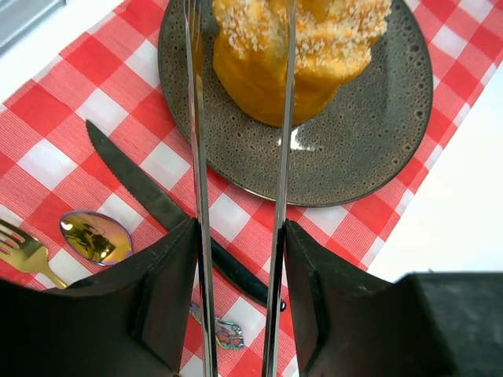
<question>how far the bread at 240,75 from gripper fingers</question>
<answer>11.1 centimetres</answer>
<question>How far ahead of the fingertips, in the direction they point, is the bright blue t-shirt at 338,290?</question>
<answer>I can't answer that: there isn't a bright blue t-shirt in the photo.</answer>
<question>Locate a plate and estimate the distance from the camera (cm).</question>
<answer>369,133, 27.5 centimetres</answer>
